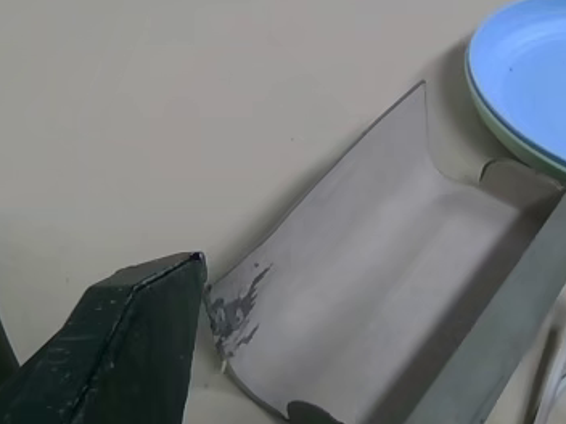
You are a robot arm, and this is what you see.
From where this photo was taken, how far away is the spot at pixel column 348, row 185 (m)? Somewhere near 0.281 meters.
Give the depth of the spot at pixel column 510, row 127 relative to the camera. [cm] 30.2 centimeters.
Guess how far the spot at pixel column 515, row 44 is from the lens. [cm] Around 37.1 centimeters.
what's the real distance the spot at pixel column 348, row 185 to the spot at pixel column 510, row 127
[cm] Somewhere around 9.0 centimeters.
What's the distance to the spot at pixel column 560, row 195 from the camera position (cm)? Its depth is about 27.6 centimeters.
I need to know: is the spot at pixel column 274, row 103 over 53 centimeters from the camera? nope
